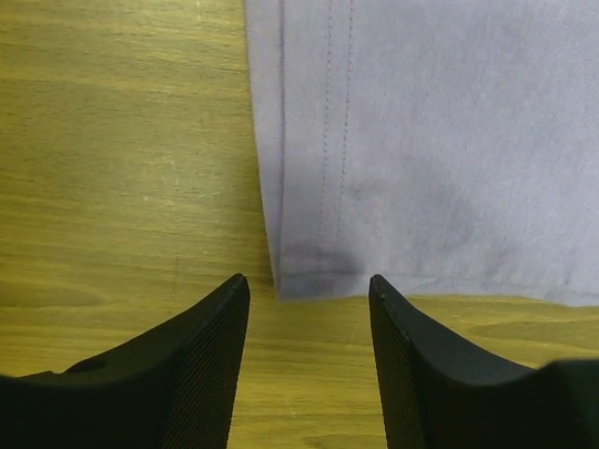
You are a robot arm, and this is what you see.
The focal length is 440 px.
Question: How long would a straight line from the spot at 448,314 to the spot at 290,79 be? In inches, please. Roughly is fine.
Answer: 4 inches

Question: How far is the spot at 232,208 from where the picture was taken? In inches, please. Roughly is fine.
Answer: 6 inches

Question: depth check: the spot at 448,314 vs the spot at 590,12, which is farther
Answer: the spot at 448,314

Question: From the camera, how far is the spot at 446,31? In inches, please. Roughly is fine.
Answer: 5 inches

